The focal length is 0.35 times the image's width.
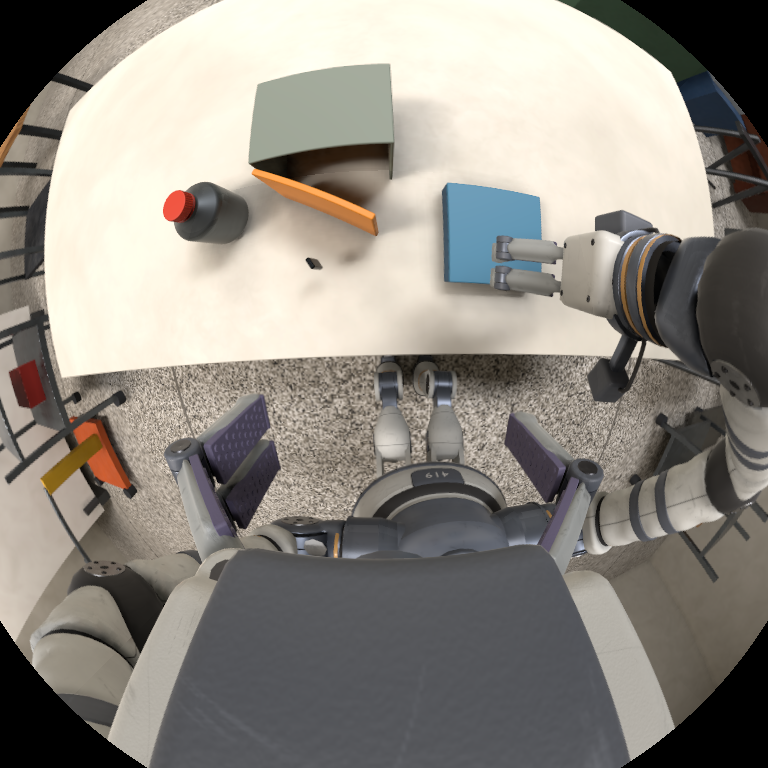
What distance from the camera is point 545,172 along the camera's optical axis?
287 millimetres

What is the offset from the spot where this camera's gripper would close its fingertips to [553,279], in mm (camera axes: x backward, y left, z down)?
(-33, -123, -102)

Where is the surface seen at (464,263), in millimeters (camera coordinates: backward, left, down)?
(-322, -105, -158)

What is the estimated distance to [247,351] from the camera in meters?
0.407

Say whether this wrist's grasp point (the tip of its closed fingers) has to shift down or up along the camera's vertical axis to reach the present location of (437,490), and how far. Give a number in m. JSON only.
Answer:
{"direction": "down", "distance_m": 0.151}

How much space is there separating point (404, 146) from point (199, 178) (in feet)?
1.121

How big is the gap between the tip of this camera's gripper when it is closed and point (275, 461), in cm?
6.3

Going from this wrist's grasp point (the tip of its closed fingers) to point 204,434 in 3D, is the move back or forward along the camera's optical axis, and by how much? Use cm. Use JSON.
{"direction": "back", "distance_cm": 4.5}

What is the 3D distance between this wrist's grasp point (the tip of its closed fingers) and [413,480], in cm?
35.7

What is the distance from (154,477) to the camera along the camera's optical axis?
163.3cm

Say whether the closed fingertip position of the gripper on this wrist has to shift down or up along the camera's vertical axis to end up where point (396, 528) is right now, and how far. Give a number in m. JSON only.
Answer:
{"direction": "down", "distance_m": 0.174}

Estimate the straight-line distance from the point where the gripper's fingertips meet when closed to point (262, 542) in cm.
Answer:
25.8

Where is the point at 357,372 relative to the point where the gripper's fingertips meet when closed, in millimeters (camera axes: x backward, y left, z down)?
(-1139, 127, -78)

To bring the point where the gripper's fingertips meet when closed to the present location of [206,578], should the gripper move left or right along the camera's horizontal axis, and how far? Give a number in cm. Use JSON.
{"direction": "left", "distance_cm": 3.5}

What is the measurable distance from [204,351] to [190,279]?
0.429 feet

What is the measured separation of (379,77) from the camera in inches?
6.32

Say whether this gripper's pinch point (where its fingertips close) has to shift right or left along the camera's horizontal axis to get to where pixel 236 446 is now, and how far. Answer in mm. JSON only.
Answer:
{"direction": "left", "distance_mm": 62}

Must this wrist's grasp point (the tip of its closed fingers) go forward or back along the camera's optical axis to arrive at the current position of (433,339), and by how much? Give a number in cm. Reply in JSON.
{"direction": "forward", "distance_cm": 26.8}

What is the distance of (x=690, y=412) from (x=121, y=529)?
22.882ft

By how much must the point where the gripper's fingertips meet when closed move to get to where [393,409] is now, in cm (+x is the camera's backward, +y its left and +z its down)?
(-66.1, -2.5, 5.0)
